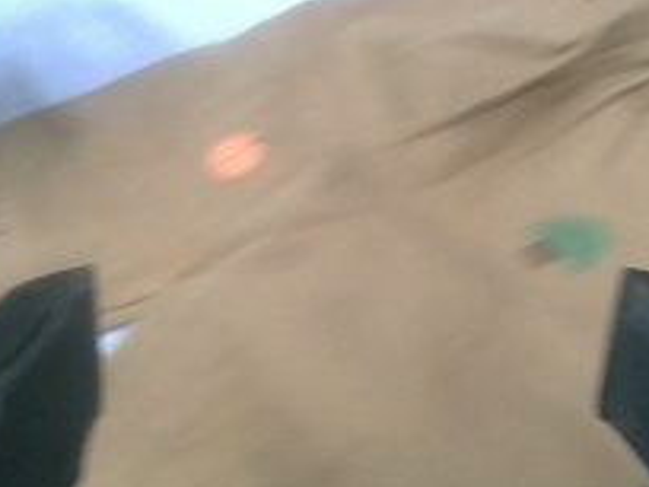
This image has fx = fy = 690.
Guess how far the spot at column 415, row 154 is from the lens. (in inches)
about 11.8 in

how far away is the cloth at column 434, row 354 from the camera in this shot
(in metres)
about 0.233 m

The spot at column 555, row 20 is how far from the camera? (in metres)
about 0.365 m

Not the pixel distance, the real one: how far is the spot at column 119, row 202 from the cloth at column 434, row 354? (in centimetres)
about 16.1 cm

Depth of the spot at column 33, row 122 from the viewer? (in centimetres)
about 36.5 cm

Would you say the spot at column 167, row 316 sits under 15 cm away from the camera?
no

